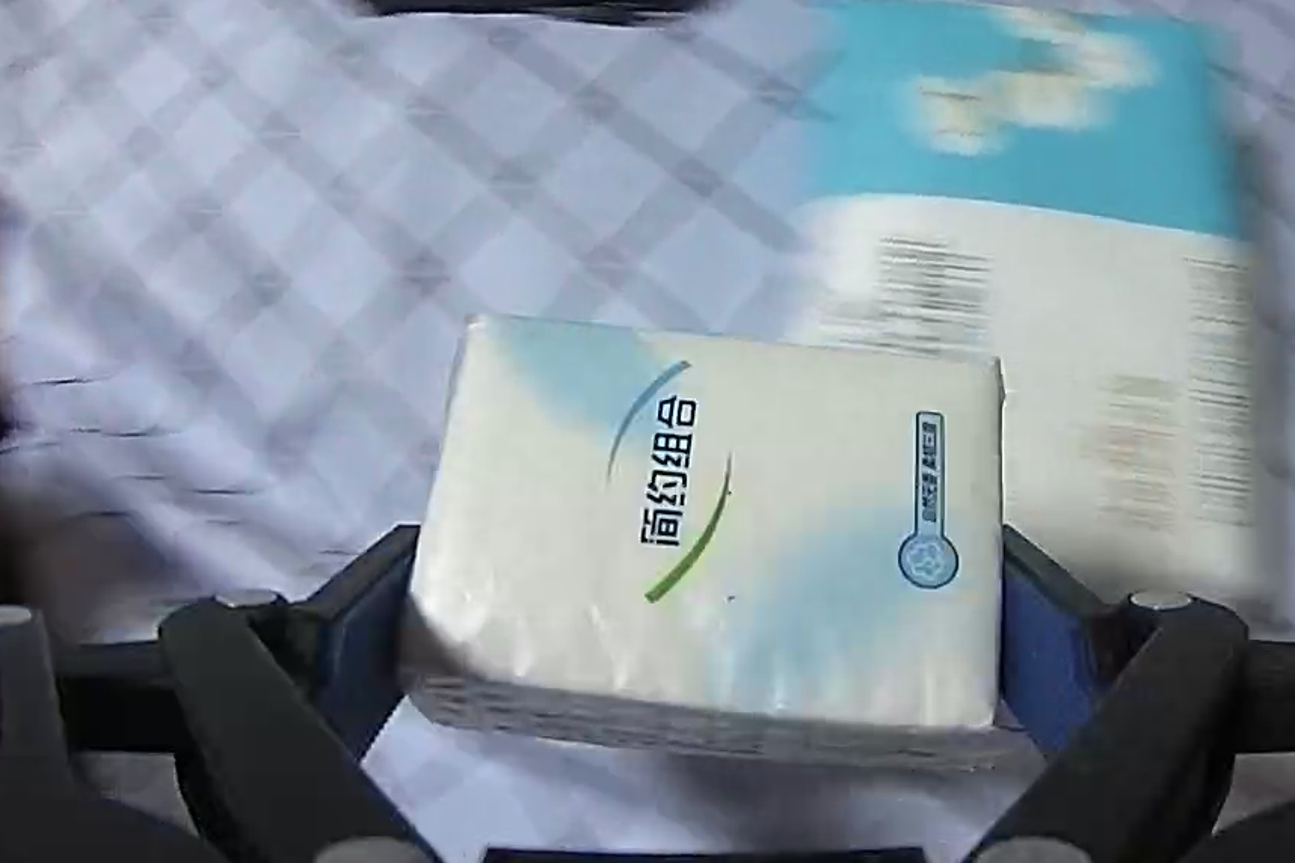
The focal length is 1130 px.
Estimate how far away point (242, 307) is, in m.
0.319
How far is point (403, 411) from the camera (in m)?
0.297
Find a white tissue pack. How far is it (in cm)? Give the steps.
Position in the image: (710, 545)
Edges: (705, 751), (742, 341)
Apparent span = √((742 - 705)² + (751 - 341)²) = 412 px
Physical span ≈ 4.8 cm
Depth = focal length · physical span / apparent span = 1130 · 4.8 / 412 = 13.2 cm
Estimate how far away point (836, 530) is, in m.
0.122
